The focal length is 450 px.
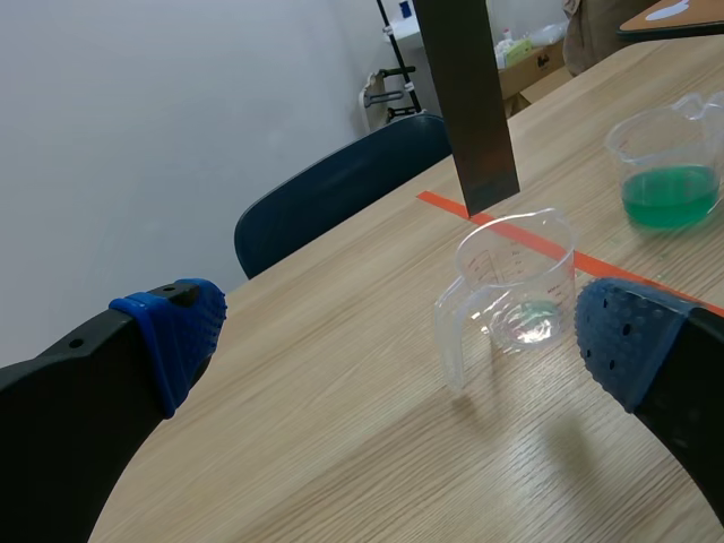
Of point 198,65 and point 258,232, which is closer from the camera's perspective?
point 258,232

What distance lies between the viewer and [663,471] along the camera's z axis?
26.1cm

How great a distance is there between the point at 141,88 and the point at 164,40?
0.185 metres

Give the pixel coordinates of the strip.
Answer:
(465, 91)

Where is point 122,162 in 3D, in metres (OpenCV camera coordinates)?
(-0.500, -0.244, 0.908)

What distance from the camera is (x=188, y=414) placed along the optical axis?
1.602 ft

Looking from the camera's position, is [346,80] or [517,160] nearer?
[517,160]

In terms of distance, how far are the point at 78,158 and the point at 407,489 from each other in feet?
2.768

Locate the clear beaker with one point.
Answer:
[515,293]

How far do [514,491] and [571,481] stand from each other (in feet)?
0.119

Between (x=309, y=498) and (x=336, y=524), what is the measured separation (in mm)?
35

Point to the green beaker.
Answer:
(669, 171)

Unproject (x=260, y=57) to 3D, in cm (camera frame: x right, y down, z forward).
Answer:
(-34.5, -73.9, 145.6)

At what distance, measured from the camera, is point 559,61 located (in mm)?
2180

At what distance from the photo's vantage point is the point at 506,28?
220.6cm

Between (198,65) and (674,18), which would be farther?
(198,65)

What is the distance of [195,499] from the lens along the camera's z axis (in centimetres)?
39.1

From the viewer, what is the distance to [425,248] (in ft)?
1.825

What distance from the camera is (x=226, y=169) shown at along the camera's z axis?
47.79 inches

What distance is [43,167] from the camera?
0.754 metres
